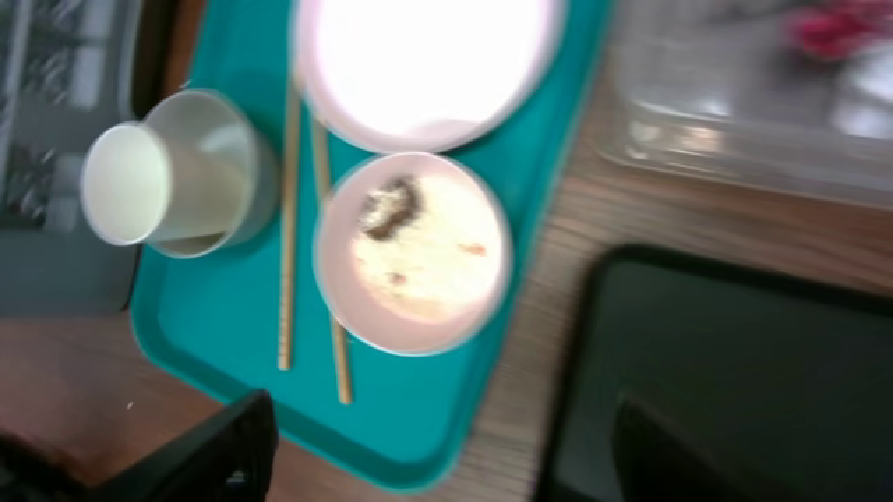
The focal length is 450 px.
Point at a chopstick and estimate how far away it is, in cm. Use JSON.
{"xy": [317, 130], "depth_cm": 33.9}
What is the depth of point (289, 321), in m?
0.344
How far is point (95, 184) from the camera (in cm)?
29.2
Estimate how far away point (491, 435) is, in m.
0.300
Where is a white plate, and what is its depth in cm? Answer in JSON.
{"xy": [420, 69], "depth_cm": 30.9}
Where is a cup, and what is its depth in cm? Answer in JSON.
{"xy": [159, 190], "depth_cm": 27.2}
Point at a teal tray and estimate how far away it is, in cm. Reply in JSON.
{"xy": [205, 299], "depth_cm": 37.3}
